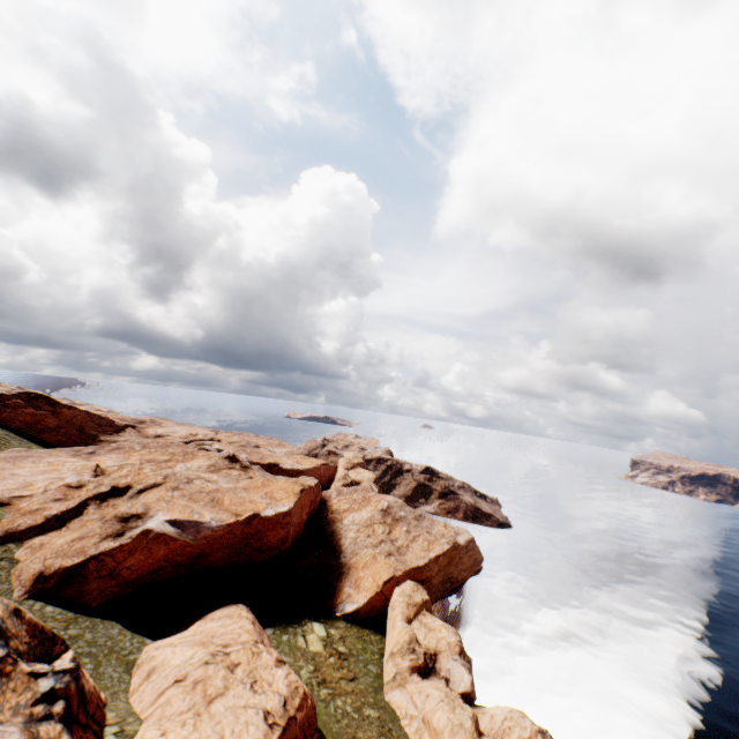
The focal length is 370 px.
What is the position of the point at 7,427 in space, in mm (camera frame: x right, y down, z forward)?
(-55444, 8931, 56594)

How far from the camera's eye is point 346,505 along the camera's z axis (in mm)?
62781

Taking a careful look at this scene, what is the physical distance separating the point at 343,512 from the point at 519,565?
102 feet

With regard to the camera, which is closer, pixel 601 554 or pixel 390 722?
pixel 390 722

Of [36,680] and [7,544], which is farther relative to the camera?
[7,544]

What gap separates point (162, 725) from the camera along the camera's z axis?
18.2 meters

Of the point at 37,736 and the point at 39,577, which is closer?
the point at 37,736

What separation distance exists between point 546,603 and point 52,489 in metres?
61.6

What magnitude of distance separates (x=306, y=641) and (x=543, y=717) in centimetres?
2133

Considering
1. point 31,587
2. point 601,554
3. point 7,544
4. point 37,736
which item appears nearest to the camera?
point 37,736

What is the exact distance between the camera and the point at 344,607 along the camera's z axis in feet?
129

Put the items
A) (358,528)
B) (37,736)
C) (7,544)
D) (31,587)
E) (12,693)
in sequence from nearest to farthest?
(37,736), (12,693), (31,587), (7,544), (358,528)

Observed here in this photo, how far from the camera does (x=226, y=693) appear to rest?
20.6 meters

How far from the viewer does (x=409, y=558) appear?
151ft

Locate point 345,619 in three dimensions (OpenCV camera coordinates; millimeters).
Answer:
(-2464, 26027, 38469)

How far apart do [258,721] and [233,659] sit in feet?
16.0

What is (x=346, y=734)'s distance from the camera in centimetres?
2375

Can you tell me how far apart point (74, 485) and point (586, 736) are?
52.1 meters

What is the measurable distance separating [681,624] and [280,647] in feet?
183

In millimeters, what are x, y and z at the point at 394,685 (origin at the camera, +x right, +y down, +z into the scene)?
(1989, 25307, 29609)

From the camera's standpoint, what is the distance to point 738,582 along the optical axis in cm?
6906

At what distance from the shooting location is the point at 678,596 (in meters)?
59.4

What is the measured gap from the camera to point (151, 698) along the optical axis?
2045cm
